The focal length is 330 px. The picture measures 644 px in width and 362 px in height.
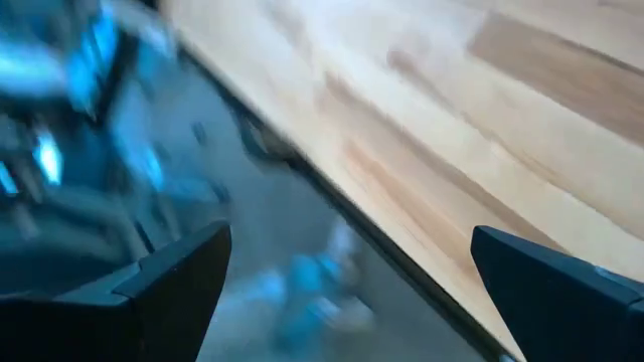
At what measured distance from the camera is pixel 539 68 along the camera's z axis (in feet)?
0.878

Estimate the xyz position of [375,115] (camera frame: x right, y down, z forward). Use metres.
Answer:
(0.051, -0.071, 0.349)

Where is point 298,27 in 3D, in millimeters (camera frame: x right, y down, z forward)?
(-37, -192, 407)

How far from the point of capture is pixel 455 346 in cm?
99.0

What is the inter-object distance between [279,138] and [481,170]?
227 millimetres

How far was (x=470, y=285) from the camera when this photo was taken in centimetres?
29.5

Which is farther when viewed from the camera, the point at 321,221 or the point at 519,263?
the point at 321,221

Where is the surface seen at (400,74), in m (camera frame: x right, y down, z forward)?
(0.074, -0.109, 0.334)

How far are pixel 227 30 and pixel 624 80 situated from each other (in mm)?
462

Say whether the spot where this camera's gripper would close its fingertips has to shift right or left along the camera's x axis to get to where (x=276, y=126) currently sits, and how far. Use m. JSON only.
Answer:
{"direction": "left", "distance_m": 0.078}

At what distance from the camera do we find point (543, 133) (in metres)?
0.266

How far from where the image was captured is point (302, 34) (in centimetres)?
40.4

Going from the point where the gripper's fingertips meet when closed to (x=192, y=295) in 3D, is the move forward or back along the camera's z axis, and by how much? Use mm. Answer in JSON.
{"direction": "back", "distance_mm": 27}

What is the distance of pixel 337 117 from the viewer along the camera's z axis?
374mm

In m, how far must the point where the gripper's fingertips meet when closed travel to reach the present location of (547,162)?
0.231

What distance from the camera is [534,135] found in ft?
0.884

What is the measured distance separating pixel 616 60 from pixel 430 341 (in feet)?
3.227

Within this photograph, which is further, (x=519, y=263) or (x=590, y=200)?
(x=590, y=200)

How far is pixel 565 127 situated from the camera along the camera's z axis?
25.8 cm

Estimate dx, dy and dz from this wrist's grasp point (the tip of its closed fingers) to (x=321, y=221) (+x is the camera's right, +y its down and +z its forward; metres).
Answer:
(-0.036, 0.139, 1.185)

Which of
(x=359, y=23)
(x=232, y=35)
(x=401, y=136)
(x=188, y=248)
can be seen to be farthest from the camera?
(x=232, y=35)

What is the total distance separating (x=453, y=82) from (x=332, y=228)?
1002 millimetres

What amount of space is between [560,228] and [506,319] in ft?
0.707

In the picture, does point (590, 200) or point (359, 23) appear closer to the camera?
point (590, 200)

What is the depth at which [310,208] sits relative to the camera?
132.9 cm

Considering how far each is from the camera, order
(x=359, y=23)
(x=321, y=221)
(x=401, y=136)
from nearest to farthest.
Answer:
(x=401, y=136) < (x=359, y=23) < (x=321, y=221)

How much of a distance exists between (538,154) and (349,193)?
18.2cm
